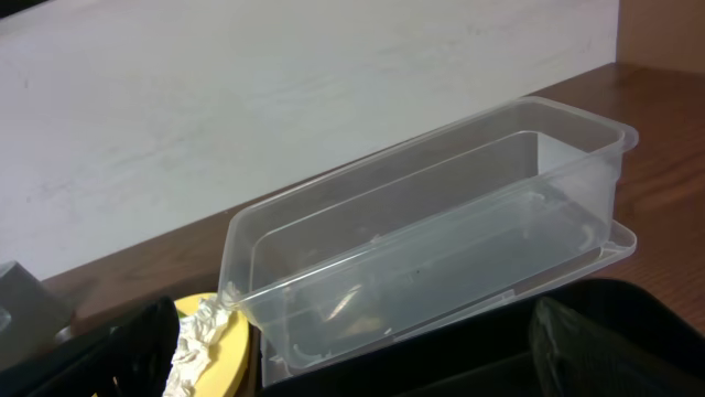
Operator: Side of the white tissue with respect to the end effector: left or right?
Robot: left
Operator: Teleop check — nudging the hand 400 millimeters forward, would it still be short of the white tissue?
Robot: no
